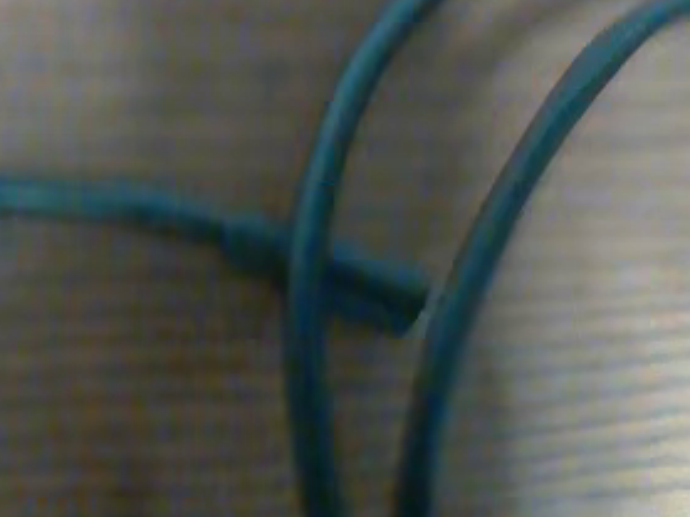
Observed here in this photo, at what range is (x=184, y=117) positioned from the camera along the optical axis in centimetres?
10.3

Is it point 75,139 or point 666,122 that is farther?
point 666,122

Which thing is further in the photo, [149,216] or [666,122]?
[666,122]

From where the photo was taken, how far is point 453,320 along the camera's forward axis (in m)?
0.11

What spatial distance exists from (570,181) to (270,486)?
60 mm

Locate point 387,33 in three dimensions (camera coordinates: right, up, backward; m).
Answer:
(0.006, 0.030, -0.111)

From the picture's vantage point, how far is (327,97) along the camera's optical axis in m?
0.11

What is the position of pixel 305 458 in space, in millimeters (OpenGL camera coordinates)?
(-5, -26, -103)

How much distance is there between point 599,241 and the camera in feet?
0.38

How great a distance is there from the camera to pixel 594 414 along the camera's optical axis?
4.49 inches

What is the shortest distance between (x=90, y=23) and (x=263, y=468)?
60mm

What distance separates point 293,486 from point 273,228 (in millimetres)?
33

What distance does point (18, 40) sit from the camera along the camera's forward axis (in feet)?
0.32

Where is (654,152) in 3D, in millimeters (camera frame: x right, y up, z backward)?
(46, 16, -120)

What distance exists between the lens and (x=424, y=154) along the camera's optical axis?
11.1cm

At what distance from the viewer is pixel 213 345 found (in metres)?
0.10

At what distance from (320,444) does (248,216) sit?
3.1 centimetres

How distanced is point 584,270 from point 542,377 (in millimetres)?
17

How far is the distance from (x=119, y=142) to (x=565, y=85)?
0.06 meters

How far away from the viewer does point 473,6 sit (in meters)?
0.12
